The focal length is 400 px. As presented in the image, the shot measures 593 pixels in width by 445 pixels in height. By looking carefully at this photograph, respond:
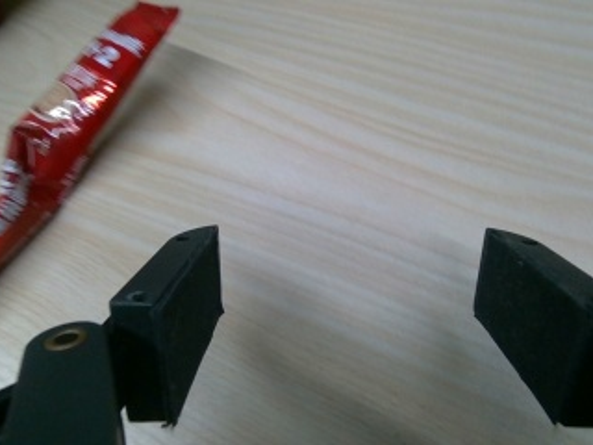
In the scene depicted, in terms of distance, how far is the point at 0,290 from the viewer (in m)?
0.13

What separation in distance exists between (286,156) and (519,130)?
86 millimetres

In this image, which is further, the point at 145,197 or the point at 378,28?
the point at 378,28

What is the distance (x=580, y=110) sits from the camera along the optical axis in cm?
14.7

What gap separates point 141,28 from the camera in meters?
0.14

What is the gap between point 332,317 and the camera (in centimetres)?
11.7

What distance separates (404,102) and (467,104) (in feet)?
0.08

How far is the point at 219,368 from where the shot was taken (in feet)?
0.37

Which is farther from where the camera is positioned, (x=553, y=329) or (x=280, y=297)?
(x=280, y=297)

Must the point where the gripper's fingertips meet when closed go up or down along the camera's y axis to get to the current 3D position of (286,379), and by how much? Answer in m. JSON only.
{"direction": "down", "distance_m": 0.036}

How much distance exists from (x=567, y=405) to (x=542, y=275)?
0.02 metres

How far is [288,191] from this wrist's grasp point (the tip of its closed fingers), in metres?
0.03

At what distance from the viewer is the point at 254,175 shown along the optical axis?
5.57 inches

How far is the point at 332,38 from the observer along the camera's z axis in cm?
17.3

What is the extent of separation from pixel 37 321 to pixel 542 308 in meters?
0.13

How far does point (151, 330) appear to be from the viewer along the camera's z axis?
64 millimetres

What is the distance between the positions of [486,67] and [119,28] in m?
0.14

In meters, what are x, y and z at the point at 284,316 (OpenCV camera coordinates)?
(-0.003, 0.027, 0.118)

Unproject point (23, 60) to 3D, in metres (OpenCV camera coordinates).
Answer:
(-0.118, -0.070, 0.176)

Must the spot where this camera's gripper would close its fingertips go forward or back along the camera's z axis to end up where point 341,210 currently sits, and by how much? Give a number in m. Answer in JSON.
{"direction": "forward", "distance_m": 0.021}

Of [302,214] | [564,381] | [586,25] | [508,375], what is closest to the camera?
[564,381]

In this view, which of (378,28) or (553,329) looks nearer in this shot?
(553,329)

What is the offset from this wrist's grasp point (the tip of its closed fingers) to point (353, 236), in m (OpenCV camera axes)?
(0.006, -0.002, 0.016)

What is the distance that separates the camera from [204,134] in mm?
151

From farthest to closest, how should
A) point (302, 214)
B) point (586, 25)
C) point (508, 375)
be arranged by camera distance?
point (586, 25) → point (302, 214) → point (508, 375)

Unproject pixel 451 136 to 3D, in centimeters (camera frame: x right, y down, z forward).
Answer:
(5.7, -3.2, 14.5)

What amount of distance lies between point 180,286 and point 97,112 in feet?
0.31
